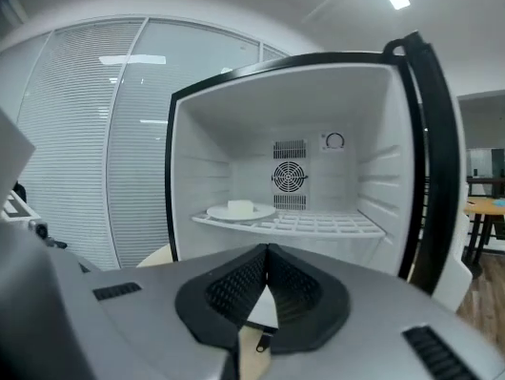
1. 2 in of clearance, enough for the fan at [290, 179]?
No.
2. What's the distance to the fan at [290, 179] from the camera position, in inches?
About 14.8 in.
